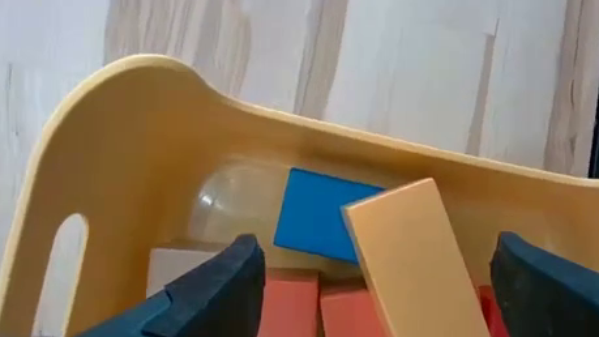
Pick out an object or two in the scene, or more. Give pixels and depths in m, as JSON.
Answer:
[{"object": "tan-orange block", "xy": [416, 281], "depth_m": 0.137}, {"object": "yellow tray", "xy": [112, 127], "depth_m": 0.132}, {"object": "blue block", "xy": [315, 212], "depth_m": 0.164}]

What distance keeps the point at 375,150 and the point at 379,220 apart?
0.027 metres

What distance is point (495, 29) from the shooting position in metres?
0.198

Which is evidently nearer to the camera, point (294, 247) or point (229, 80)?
point (294, 247)

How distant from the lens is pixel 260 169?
191 mm

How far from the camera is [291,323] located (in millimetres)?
163

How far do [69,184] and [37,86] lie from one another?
0.317 ft

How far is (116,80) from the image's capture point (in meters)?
0.118

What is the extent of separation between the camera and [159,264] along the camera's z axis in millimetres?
159

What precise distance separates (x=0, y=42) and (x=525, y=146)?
24.4cm

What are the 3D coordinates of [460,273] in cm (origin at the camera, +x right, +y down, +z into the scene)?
(5.4, 3.5, 13.6)

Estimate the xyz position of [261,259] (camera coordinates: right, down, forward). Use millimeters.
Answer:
(-8, 21, 97)

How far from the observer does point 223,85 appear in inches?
7.77

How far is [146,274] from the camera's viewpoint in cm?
17.6

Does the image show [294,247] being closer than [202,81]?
No

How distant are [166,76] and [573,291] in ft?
0.371

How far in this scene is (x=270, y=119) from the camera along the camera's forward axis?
149 millimetres

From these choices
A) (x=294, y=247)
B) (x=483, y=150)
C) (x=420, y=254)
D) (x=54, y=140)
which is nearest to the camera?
(x=54, y=140)
